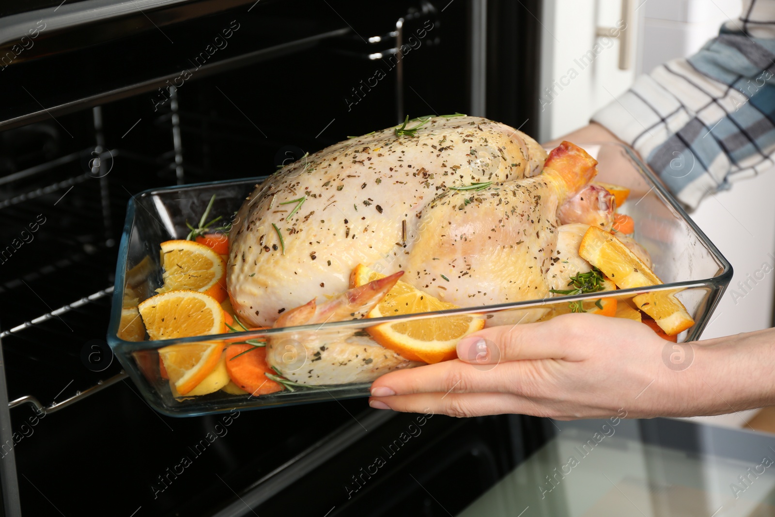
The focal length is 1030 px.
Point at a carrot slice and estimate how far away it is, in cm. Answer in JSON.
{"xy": [250, 369], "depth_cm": 54.3}
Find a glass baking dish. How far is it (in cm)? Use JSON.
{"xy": [192, 199], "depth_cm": 66.8}
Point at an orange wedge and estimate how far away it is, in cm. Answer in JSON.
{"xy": [417, 331], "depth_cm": 53.5}
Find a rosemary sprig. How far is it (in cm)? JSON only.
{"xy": [583, 288], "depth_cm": 60.7}
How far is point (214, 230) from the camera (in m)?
0.68
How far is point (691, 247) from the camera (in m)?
0.63
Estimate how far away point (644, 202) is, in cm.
68.3
